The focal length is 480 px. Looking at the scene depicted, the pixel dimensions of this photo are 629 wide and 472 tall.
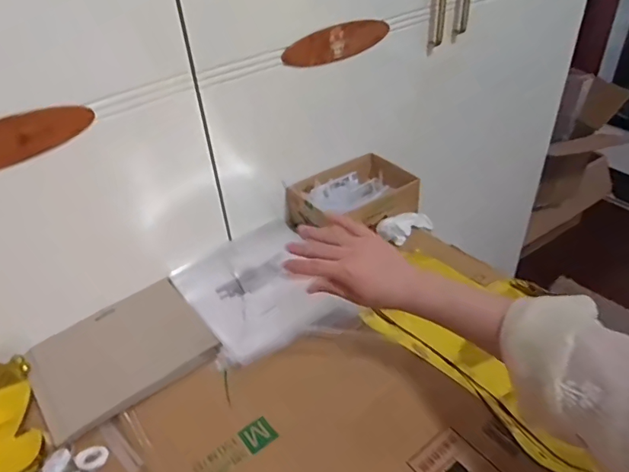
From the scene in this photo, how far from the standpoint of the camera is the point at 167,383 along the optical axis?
581 mm

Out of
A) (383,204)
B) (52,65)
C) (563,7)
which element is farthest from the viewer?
(563,7)

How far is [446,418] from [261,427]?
0.671 feet

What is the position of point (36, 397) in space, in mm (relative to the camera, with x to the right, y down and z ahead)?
(-337, 196, 583)

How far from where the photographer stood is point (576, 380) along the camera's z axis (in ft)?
1.283

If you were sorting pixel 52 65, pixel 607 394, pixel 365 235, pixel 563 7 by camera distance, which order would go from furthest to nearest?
pixel 563 7 > pixel 52 65 > pixel 365 235 > pixel 607 394

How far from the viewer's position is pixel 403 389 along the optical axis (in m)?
0.557

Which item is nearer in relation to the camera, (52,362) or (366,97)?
(52,362)

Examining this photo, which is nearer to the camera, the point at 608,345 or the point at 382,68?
the point at 608,345

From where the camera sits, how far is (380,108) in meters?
1.396

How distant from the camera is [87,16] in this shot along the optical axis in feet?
1.999

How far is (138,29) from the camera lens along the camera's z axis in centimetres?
61.7

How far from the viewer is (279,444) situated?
1.683ft

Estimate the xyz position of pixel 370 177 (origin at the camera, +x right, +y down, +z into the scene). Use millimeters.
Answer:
(103, -107, 886)

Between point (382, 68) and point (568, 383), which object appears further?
point (382, 68)

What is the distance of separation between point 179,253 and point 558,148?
1322 mm

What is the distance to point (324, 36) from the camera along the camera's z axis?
2.297 feet

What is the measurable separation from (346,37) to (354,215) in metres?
0.269

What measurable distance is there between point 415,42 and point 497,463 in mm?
1031

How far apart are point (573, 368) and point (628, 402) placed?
0.141ft

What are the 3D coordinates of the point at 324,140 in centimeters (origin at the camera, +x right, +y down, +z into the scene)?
(3.1, -29.2, 146.6)

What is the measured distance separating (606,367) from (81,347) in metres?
0.605

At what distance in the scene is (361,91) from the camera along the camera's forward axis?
1372 millimetres
